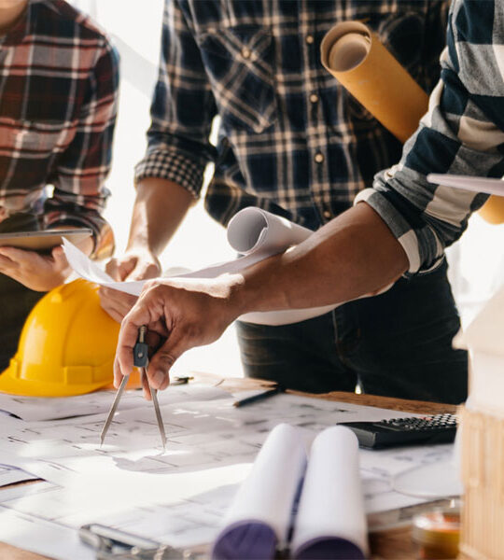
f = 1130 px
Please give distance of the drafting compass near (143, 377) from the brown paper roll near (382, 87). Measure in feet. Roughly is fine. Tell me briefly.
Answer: Straight-line distance, the drafting compass near (143, 377) to the brown paper roll near (382, 87): 2 ft.
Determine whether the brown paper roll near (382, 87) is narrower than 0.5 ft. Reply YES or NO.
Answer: YES
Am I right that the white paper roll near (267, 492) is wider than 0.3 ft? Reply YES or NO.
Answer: NO
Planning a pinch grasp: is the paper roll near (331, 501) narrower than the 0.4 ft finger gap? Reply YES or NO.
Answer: YES
